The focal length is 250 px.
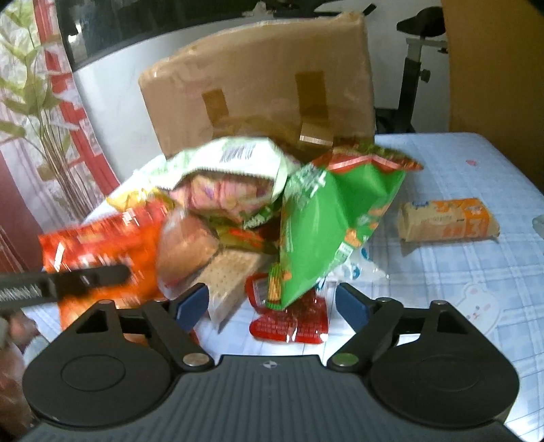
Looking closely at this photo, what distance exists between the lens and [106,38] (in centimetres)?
85.4

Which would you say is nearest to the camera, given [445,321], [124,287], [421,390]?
[421,390]

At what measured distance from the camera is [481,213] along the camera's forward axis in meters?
0.195

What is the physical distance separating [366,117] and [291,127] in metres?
0.079

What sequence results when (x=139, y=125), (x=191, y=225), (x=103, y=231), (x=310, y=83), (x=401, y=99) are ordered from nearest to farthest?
(x=103, y=231)
(x=310, y=83)
(x=191, y=225)
(x=401, y=99)
(x=139, y=125)

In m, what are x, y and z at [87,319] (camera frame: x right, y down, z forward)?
(-0.063, 0.033, 0.067)

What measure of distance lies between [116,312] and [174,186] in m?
0.162

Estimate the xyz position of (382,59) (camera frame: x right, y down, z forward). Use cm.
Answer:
(57.4, -84.1, 99.3)

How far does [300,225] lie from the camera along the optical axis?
0.538ft

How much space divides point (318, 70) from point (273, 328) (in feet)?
0.770

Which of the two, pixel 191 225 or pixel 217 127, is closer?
pixel 191 225

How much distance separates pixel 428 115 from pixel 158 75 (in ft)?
3.921

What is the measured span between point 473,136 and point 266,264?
0.540m

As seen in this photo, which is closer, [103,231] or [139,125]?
[103,231]

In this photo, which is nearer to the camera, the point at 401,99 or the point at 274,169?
the point at 274,169

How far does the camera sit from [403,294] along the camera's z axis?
0.631 ft

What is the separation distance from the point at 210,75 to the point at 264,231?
18.4 cm

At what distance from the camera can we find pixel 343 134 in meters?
0.240

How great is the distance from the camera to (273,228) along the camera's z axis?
0.888 feet

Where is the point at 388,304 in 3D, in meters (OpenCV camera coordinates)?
(0.045, 0.030, 0.085)

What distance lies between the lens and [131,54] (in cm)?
89.3

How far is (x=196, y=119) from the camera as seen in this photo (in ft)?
0.934

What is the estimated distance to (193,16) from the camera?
105.6 cm
